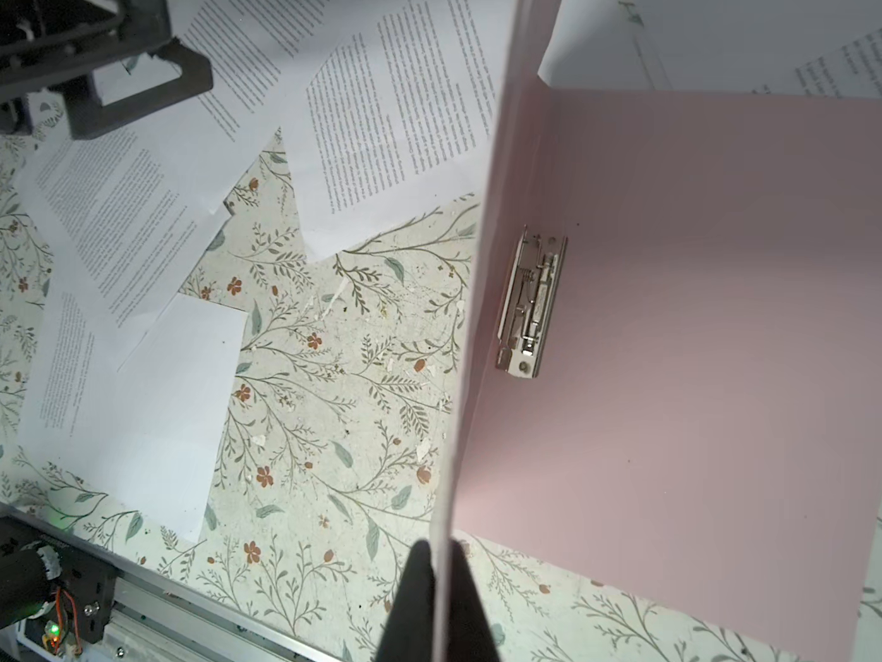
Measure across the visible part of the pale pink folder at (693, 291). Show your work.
True size ≈ 31.2 cm
Edges: (631, 592), (735, 95)
Size in pixels = √((735 - 631)² + (592 - 95)²) = 508 px
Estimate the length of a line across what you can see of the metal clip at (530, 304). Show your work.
True size ≈ 3.4 cm
Edges: (505, 298), (551, 309)
Size in pixels = √((551 - 505)² + (309 - 298)²) = 47 px
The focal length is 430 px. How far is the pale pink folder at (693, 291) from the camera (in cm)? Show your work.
Distance = focal length × true size / size in pixels = 430 × 31.2 / 508 = 26.4 cm
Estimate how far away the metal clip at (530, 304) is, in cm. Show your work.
Distance = focal length × true size / size in pixels = 430 × 3.4 / 47 = 31.1 cm
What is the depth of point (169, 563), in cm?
41.0
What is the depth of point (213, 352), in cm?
41.0
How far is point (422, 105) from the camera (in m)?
0.356
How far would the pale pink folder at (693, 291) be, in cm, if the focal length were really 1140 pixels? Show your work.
Distance = focal length × true size / size in pixels = 1140 × 31.2 / 508 = 70.0 cm
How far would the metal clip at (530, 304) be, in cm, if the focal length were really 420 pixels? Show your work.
Distance = focal length × true size / size in pixels = 420 × 3.4 / 47 = 30.4 cm
